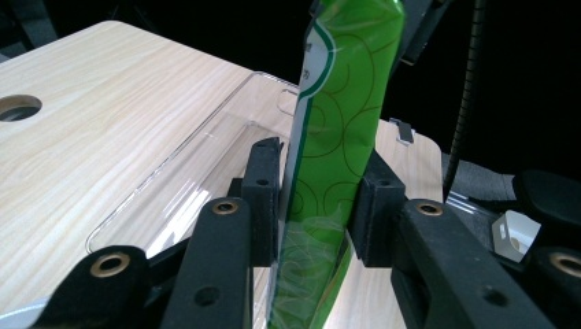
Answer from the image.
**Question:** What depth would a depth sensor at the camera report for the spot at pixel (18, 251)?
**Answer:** About 24.0 centimeters.

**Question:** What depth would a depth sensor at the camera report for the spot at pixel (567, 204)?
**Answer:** About 34.6 centimeters.

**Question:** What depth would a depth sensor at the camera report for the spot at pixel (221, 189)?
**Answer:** About 32.3 centimeters.

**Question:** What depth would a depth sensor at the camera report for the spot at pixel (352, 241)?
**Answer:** About 9.1 centimeters.

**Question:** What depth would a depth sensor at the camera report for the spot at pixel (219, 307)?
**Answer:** About 4.8 centimeters.

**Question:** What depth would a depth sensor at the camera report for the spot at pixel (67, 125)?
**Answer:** About 33.8 centimeters.

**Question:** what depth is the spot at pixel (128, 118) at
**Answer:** About 36.5 centimeters.

